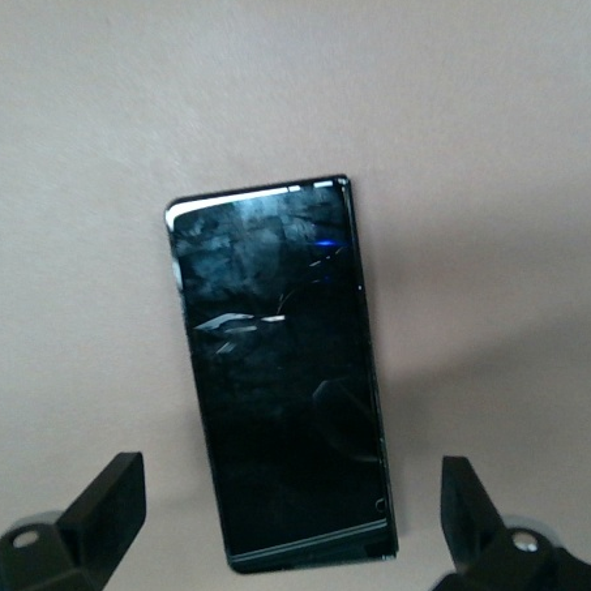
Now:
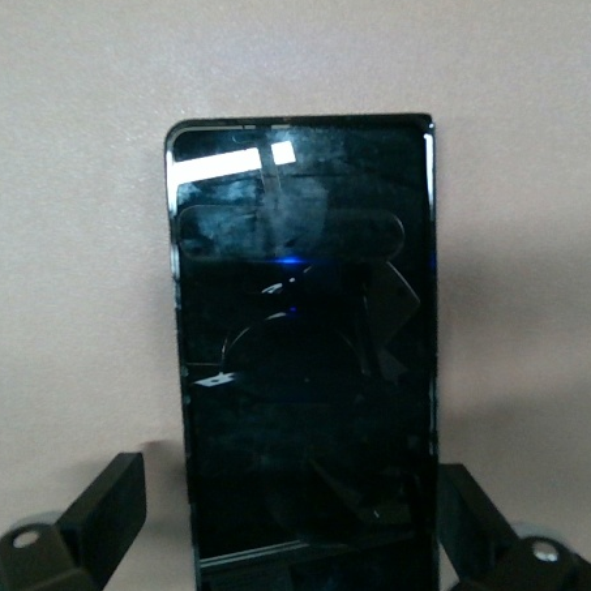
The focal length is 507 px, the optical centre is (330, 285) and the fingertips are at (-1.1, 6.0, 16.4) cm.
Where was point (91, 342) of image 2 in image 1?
[128, 357]
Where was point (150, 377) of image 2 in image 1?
[173, 377]
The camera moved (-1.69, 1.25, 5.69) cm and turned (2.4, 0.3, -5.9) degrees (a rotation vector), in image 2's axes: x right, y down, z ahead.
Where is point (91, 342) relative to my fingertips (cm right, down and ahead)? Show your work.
Match in image 1: (128, 357)
Lens distortion: small
Corrected for the turn = (128, 357) rotated by (-2.4, -0.3, 5.9) degrees = (116, 357)
Disparity in x = 116 - 91 = 25 px
Pixels from centre = 116 - 330 = -214 px
Depth = (focal length * move right - pixels from centre * move ahead) / disparity = (507 * (-1.69) - (-214) * 5.69) / 25 = (-856.83 - (-1217.66)) / 25 = 360.83 / 25 = 14.4 cm
Right of the camera = (x - centre x) * depth / focal length = (91 - 330) * 14.4 / 507 = -6.8 cm
Down from the camera = (y - centre y) * depth / focal length = (342 - 285) * 14.4 / 507 = 1.6 cm
From the fingertips = (right, down, depth) - fingertips = (-6.8, 1.6, 14.4) - (-1.1, 6.0, 16.4) = (-5.7, -4.4, -2.0) cm
If I closed now, would that point be between the fingertips? no
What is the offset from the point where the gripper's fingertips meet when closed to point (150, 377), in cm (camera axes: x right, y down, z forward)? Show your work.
Match in image 1: (173, 377)
Lens distortion: small
Corrected for the turn = (173, 377) rotated by (-2.4, -0.3, 5.9) degrees = (159, 382)
Disparity in x = 159 - 150 = 9 px, too small to triangulate
Estimated depth: about 14.9 cm
Right of the camera = (x - centre x) * depth / focal length = (150 - 330) * 14.9 / 507 = -5.3 cm
Down from the camera = (y - centre y) * depth / focal length = (377 - 285) * 14.9 / 507 = 2.7 cm
From the fingertips = (right, down, depth) - fingertips = (-5.3, 2.7, 14.9) - (-1.1, 6.0, 16.4) = (-4.2, -3.3, -1.5) cm
If I closed now, would that point be between the fingertips? no
